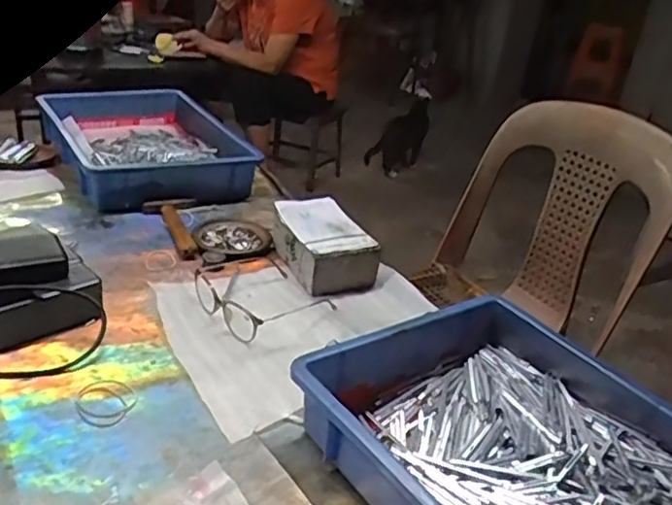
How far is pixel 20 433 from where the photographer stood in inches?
21.99

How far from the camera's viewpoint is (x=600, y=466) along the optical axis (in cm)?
55.3

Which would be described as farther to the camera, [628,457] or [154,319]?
[154,319]

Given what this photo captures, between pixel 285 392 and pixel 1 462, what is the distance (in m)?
0.258

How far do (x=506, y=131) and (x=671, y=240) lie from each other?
135.6cm

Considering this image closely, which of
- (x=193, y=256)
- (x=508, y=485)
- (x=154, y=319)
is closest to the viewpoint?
(x=508, y=485)

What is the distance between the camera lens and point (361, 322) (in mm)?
766

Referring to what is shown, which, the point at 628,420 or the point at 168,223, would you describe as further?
the point at 168,223

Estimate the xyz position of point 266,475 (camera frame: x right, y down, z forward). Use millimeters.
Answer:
(-61, 195, 558)

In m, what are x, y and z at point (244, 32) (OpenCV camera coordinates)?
(-0.298, -0.714, 2.073)

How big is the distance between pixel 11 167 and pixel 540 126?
846mm

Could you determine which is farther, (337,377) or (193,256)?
(193,256)

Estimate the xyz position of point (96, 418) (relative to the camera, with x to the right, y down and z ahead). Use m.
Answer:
(-0.221, 0.153, 0.589)

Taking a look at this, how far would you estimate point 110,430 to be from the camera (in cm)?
57.9

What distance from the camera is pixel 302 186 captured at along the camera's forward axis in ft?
7.621

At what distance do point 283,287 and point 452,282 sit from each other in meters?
0.406

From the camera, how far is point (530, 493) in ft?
1.749

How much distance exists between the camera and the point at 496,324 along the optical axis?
70.7cm

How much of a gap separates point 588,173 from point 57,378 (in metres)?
0.809

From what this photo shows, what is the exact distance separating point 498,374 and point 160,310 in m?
0.380

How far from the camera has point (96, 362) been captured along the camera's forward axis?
657mm

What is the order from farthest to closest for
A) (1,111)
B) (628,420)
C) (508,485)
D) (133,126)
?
1. (1,111)
2. (133,126)
3. (628,420)
4. (508,485)

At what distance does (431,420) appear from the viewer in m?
0.621
